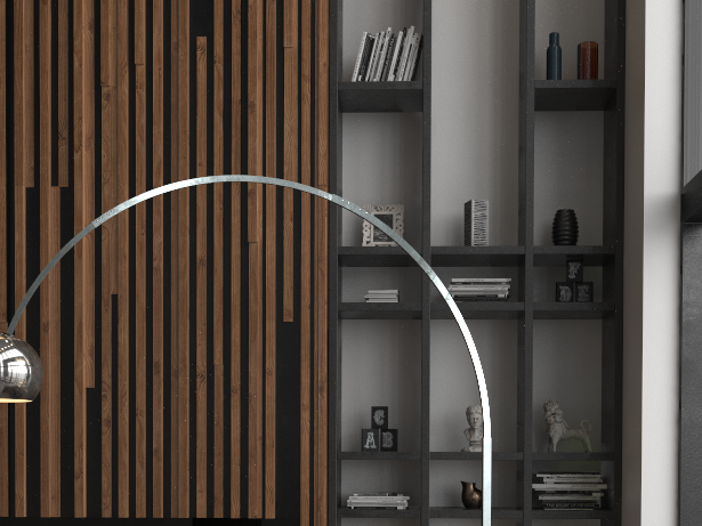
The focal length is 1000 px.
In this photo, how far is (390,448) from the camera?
199 inches

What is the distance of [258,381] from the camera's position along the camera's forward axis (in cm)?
485

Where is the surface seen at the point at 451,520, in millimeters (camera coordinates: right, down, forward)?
(532, 1349, 5143)

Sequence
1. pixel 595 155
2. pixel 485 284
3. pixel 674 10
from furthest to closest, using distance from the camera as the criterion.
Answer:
pixel 595 155, pixel 485 284, pixel 674 10

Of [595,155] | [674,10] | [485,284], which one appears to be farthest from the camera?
[595,155]

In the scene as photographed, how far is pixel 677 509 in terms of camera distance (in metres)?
4.36

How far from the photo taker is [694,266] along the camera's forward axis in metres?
4.53

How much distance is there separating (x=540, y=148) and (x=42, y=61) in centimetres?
253

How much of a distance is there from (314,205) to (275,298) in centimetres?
48

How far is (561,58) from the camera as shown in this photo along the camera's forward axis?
535 centimetres

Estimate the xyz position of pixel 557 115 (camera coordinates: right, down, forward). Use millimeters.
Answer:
(1092, -757, 5514)

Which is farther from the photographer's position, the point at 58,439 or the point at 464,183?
the point at 464,183

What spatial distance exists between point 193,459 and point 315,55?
204 centimetres

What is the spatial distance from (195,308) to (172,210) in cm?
49

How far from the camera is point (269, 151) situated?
198 inches

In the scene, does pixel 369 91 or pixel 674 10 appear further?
pixel 369 91

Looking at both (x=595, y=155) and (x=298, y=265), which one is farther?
(x=595, y=155)

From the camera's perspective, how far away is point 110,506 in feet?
15.7

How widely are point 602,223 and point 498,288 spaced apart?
747 millimetres

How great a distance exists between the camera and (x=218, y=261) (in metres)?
4.96

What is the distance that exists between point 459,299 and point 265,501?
55.4 inches

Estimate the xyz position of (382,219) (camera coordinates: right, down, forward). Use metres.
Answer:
(0.17, -0.22, 5.34)

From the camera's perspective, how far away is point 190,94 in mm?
5143
